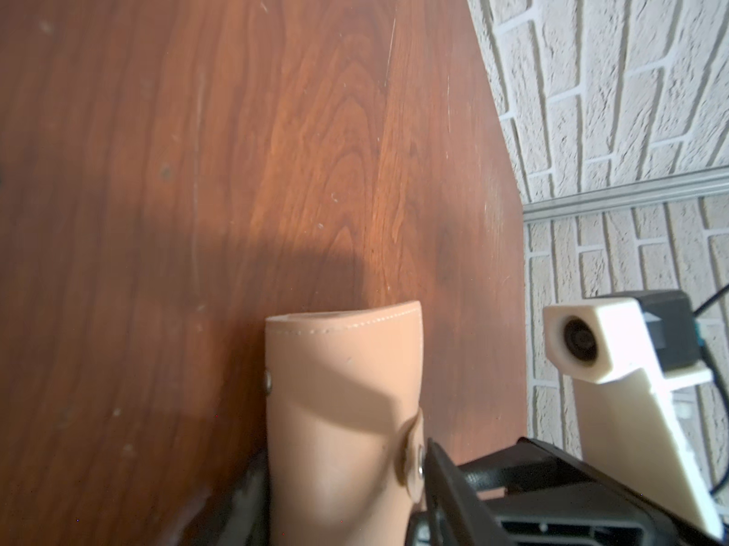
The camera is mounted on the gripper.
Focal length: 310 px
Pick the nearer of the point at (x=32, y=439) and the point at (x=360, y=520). point at (x=32, y=439)
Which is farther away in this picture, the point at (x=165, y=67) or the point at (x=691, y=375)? point at (x=691, y=375)
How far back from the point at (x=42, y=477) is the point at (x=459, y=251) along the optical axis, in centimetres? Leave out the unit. 23.7
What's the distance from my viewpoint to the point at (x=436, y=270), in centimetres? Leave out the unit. 23.6
